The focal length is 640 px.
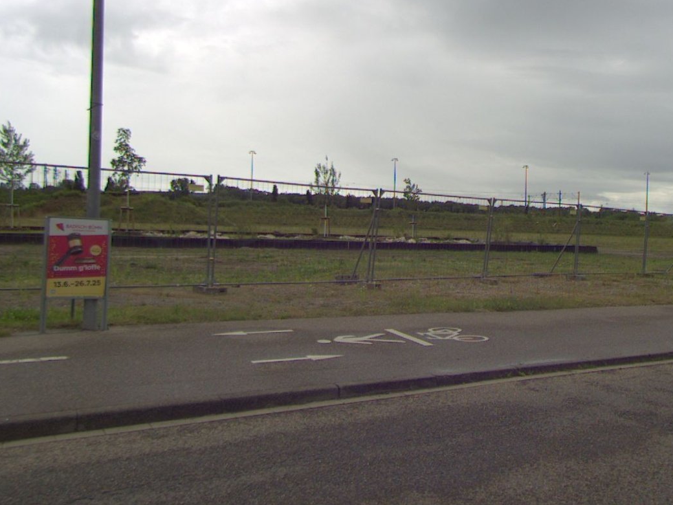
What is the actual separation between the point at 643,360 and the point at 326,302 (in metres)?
4.83

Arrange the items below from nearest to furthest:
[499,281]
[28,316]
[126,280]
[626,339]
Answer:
[626,339]
[28,316]
[126,280]
[499,281]

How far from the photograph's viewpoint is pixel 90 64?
7367 mm

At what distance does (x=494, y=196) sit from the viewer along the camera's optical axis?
15076 millimetres

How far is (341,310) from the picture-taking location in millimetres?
9606

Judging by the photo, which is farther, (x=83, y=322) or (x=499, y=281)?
(x=499, y=281)

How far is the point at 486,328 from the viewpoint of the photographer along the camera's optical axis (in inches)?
328

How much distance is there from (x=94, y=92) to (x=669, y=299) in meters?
10.8

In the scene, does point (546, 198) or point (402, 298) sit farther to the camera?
point (546, 198)

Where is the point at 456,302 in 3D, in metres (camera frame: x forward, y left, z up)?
(10.10, -1.92, -0.77)

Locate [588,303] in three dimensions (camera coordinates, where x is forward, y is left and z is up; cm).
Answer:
(1104, -448, -88)

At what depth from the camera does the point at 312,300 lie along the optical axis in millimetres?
10641

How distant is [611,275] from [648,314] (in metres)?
7.57

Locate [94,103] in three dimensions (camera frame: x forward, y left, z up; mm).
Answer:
(7487, 2763, 1640)

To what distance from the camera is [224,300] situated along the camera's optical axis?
33.0 feet

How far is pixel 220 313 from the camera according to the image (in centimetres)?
885

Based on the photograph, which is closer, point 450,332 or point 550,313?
point 450,332

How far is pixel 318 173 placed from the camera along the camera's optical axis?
146ft

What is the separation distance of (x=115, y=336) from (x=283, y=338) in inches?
72.5

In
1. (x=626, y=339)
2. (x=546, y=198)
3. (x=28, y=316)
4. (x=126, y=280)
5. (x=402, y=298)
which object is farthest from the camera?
(x=546, y=198)

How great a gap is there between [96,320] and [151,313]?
28.7 inches

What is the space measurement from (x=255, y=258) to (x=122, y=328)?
1514 cm

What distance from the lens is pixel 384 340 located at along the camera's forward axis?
24.3ft
